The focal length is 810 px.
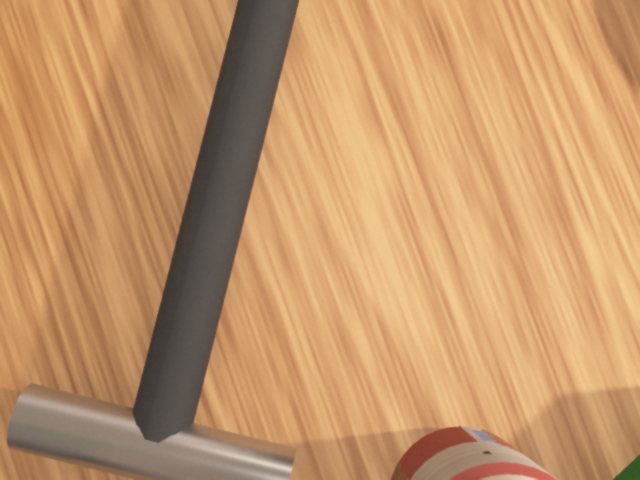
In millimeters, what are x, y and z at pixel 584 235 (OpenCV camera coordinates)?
(112, -2, 344)

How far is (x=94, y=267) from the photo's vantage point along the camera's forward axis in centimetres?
34.3

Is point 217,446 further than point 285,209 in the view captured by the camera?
No

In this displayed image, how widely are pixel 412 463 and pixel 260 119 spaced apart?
0.147m

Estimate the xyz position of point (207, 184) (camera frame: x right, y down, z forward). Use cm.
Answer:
(-4.5, -2.2, 32.1)

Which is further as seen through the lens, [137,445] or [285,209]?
[285,209]

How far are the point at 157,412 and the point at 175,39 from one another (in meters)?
0.158

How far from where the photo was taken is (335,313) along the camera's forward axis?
1.121 ft

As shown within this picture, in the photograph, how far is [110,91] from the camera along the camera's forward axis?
0.349 m

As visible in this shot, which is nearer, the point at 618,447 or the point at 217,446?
the point at 217,446

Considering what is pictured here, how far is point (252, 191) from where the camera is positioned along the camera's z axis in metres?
0.346

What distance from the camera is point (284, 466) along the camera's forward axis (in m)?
0.313

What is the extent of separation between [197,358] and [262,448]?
4.3cm

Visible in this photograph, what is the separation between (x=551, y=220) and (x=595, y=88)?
61 mm

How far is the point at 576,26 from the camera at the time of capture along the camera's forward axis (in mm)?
352

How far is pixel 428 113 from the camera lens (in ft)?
1.143

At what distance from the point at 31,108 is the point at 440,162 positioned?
0.581 ft

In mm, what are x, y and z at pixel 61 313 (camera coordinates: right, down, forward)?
(-109, 31, 341)

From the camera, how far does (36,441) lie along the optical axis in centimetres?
31.2

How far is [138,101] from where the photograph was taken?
1.144 ft

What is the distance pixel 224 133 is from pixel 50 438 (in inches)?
5.35
